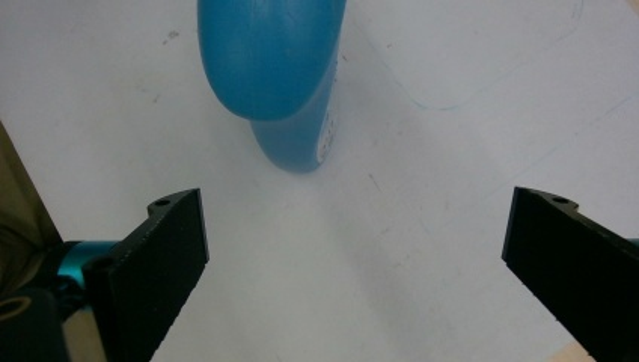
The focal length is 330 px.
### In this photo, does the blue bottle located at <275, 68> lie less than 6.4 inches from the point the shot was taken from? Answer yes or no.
Yes.

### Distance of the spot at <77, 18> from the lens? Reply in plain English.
Approximately 11.4 inches.

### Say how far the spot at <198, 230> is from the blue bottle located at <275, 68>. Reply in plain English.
Approximately 2.3 inches.

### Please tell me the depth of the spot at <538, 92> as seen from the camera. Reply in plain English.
Maybe 10.7 inches.

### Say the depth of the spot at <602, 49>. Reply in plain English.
The depth is 10.8 inches.

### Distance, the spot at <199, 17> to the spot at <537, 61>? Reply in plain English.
11.0 inches

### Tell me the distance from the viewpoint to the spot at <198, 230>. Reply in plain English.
The spot at <198, 230> sits about 3.9 inches away.

